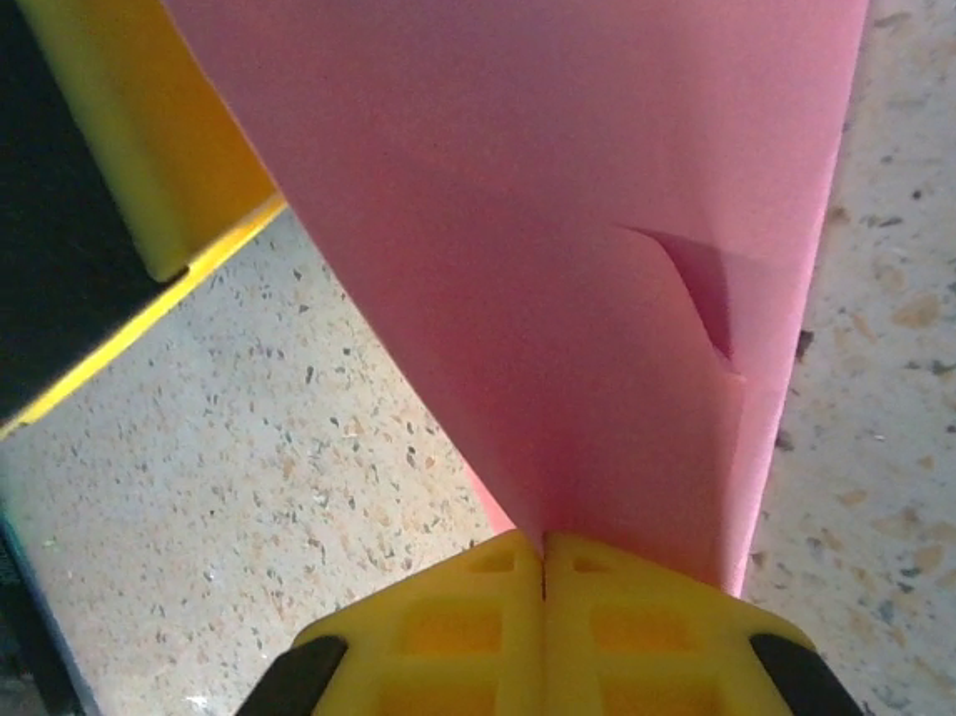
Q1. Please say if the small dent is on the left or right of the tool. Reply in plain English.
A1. Right!

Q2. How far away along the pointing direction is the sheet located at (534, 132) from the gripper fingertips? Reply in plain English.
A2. 1.3 cm from the fingertips.

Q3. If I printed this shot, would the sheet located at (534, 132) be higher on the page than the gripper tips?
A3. Yes.

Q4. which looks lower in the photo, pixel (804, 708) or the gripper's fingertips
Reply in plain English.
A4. Pixel (804, 708) is lower in the photo.

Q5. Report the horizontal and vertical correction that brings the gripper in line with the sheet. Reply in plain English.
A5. Move 0.2 cm left and 5.8 cm up.

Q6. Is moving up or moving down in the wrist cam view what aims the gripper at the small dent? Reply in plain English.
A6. Nudge it up.

